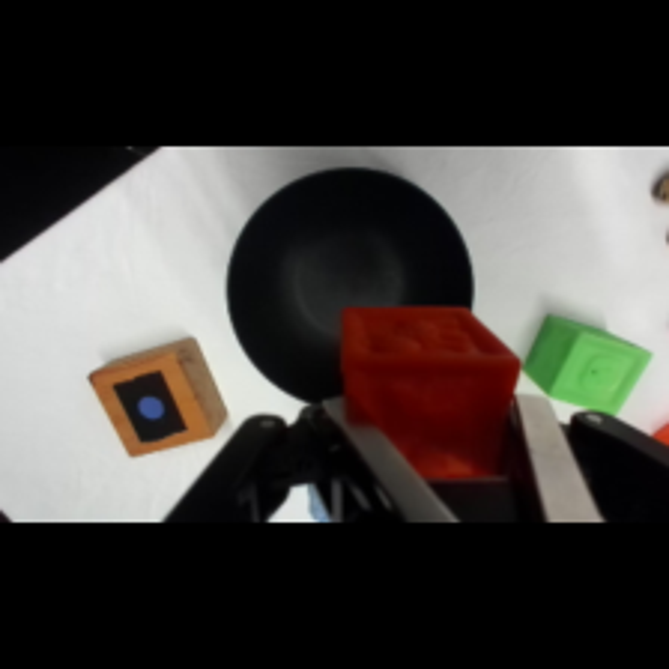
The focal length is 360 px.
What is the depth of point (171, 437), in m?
0.327
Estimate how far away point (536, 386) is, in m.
0.330
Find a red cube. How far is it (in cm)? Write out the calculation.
Location: (428, 386)
Endpoints: (344, 394), (512, 394)
Span in pixels = 512 - 344 = 168 px
Physical span ≈ 5.0 cm
Depth = focal length * physical span / span in pixels = 360 * 5.0 / 168 = 10.7 cm
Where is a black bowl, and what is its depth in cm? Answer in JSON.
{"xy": [321, 270], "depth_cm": 31.0}
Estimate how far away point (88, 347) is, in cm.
34.6
